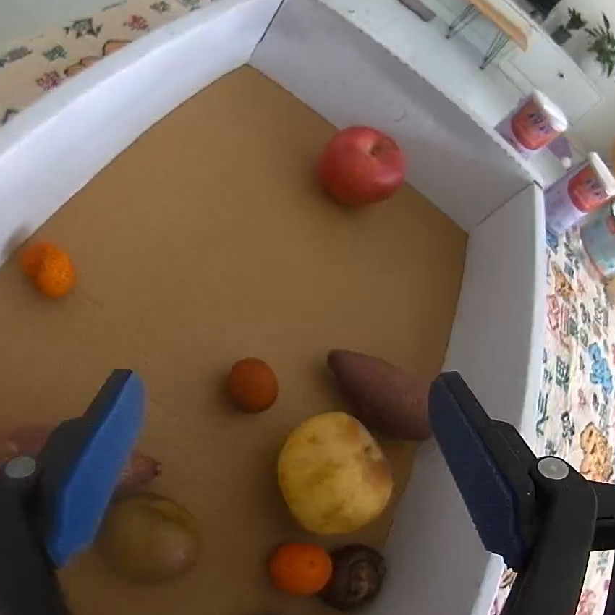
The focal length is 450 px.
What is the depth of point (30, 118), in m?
0.173
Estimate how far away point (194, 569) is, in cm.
19.5
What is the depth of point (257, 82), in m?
0.401
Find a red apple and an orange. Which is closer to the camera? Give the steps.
Red apple: pixel (363, 162), depth: about 33.2 cm
Orange: pixel (299, 567), depth: about 19.7 cm
Comparison: 19.7 < 33.2
Closer to the camera: orange
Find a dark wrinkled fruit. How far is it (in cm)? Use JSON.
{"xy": [359, 567], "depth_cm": 20.9}
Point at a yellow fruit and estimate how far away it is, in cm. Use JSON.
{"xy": [335, 479], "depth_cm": 19.8}
